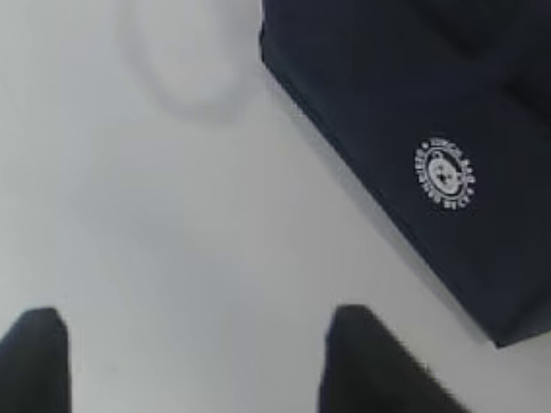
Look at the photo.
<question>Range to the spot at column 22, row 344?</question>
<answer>10.6 centimeters</answer>
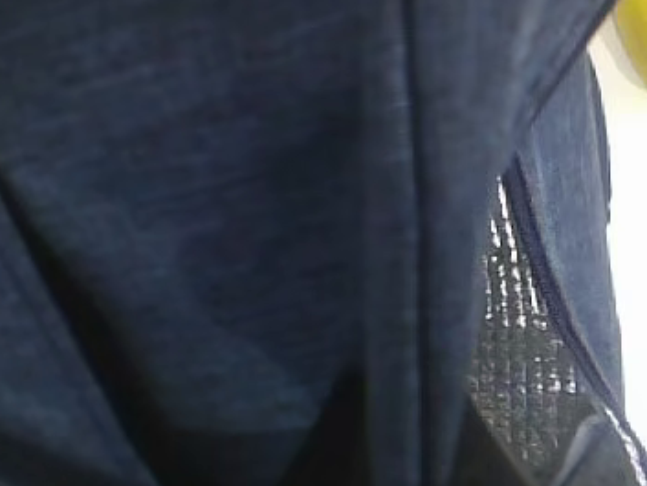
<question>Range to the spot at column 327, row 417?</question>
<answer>10.6 centimeters</answer>
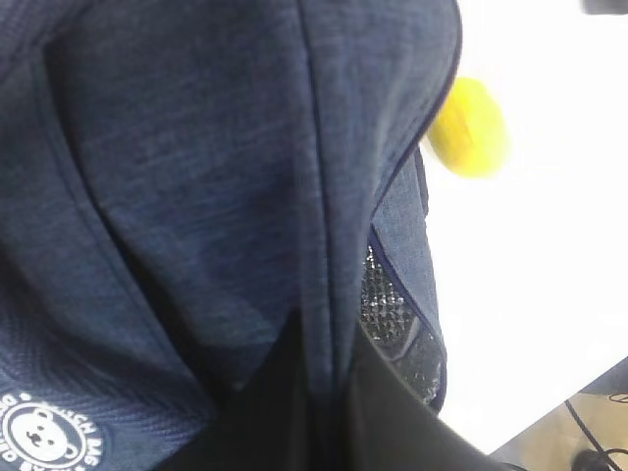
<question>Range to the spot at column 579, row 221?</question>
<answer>39.4 centimeters</answer>
